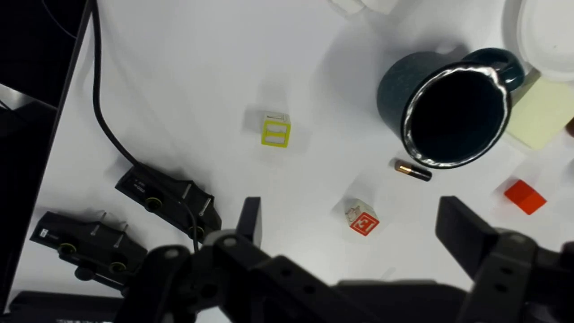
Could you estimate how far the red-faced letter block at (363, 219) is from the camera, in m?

0.423 m

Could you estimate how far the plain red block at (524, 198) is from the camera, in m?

0.442 m

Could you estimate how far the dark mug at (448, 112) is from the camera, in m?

0.358 m

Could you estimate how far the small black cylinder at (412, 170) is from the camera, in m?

0.416 m

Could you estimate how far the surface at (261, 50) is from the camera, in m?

0.352 m

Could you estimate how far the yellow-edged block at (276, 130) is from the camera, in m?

0.374 m

